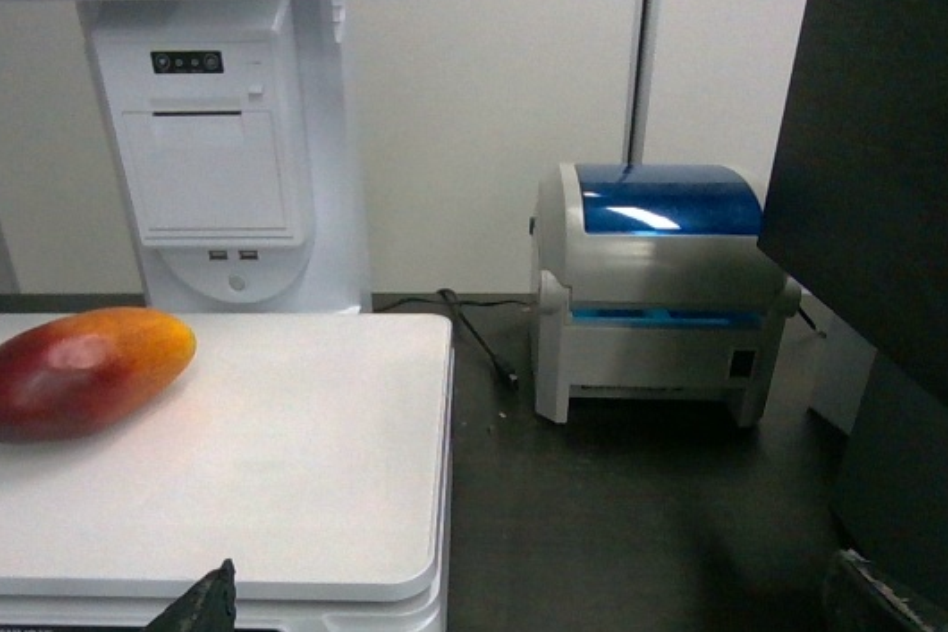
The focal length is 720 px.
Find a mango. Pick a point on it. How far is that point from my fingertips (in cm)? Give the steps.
Where the fingertips would meet: pixel (518, 589), depth ~ 10.1 cm
Mango: pixel (77, 373), depth ~ 35.3 cm
Ahead = object depth - fingertip depth = 35.3 - 10.1 = 25.2 cm
Right of the fingertips ~ -19.4 cm
Down from the fingertips ~ -4.9 cm
Total distance = sqrt(ahead**2 + right**2 + down**2) = sqrt(25.2**2 + (-19.4)**2 + (-4.9)**2) = 32.2 cm
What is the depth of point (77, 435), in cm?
36.4
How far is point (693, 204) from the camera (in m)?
0.520
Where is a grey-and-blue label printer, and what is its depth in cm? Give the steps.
Location: (657, 287)
Edge pixels: (535, 293), (800, 298)
Size in the image = sqrt((800 - 535)**2 + (298 - 293)**2) = 265 px
Physical size ~ 19.1 cm
Depth = focal length * physical size / size in the image = 720 * 19.1 / 265 = 51.9 cm
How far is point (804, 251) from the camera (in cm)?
38.0
